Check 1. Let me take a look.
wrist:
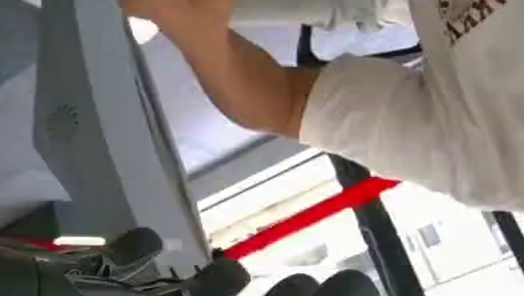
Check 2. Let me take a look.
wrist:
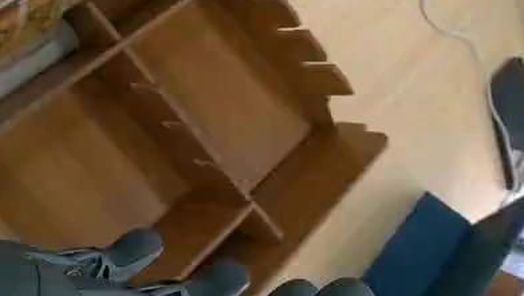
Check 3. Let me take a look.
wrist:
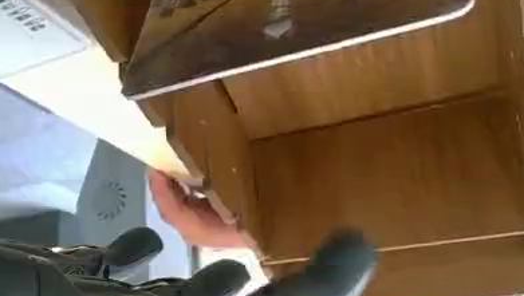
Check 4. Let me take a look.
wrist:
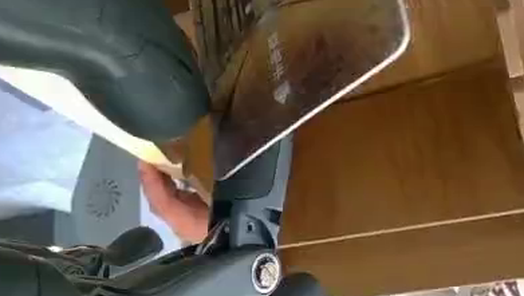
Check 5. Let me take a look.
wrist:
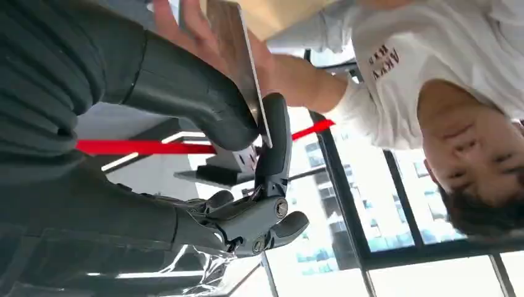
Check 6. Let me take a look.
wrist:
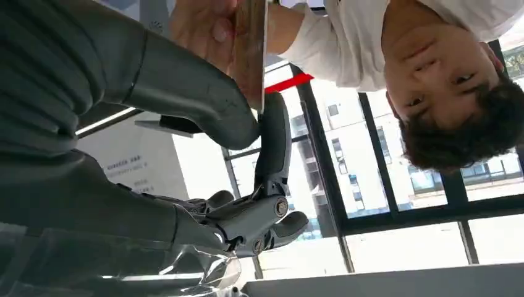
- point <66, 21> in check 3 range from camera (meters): 0.220
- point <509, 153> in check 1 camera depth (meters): 0.688
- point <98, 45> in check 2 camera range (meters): 0.298
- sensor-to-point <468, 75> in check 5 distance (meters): 0.521
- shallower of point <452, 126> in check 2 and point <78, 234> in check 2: point <78, 234> in check 2
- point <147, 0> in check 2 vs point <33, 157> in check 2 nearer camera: point <33, 157> in check 2
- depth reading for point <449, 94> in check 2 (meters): 0.682
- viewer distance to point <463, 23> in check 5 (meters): 0.511
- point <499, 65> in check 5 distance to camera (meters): 0.480
